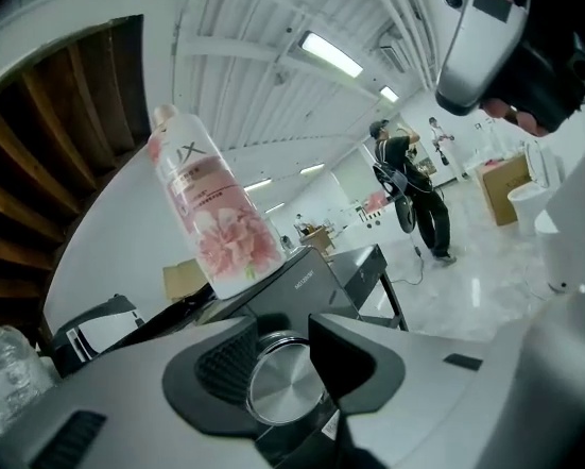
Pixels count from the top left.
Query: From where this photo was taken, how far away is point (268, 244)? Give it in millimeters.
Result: 135 millimeters
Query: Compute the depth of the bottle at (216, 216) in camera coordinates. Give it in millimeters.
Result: 119 millimeters
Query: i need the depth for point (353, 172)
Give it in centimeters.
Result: 576.3 centimeters
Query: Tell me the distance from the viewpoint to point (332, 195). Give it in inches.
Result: 239.6 inches
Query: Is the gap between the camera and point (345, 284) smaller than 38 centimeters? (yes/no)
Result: no
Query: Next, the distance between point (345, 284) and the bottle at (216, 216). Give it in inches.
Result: 26.2 inches
